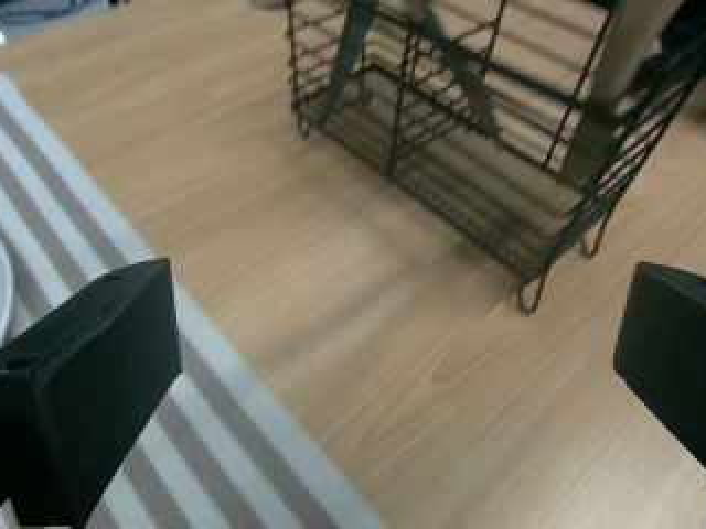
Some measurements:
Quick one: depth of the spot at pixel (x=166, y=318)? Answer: 3.5in.
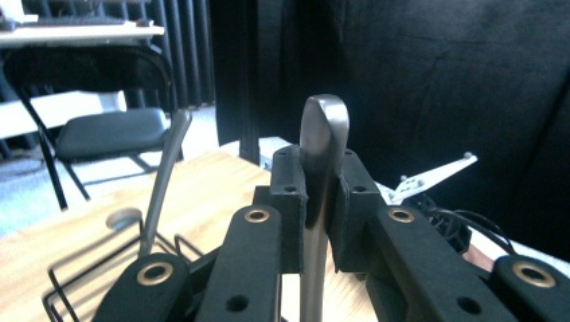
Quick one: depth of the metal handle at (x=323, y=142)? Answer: 3.3in.
